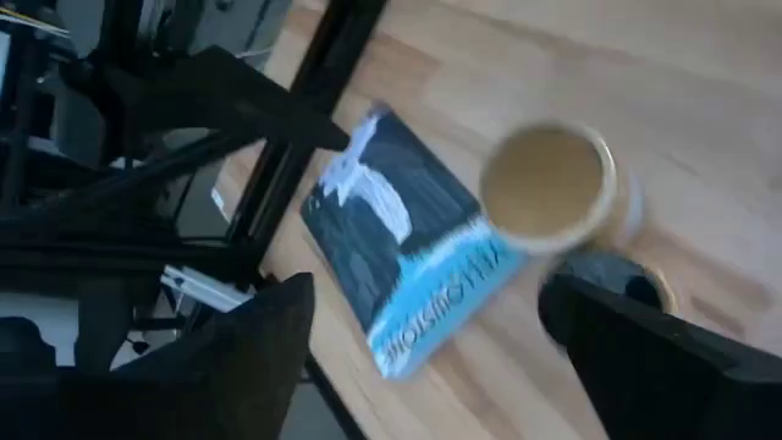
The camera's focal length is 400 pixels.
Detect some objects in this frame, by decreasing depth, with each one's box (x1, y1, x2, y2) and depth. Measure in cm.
1. black metal frame: [194, 0, 386, 440]; 43.0 cm
2. blue book: [301, 106, 527, 379]; 33.6 cm
3. black metal frame: [0, 48, 348, 281]; 14.8 cm

